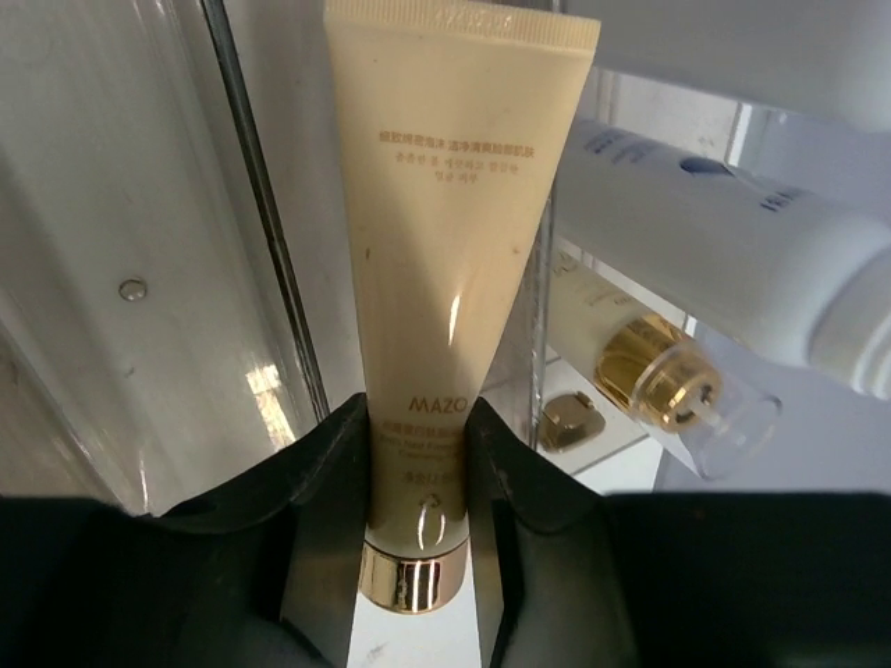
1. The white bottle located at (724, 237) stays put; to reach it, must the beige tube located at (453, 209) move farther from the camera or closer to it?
Farther.
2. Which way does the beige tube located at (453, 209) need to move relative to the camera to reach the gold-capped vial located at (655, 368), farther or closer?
Farther.
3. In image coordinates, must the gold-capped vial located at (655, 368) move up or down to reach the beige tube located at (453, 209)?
Up.
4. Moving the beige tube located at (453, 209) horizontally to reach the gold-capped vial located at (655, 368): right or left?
Right.
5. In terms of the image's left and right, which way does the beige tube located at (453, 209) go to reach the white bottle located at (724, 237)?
Right.
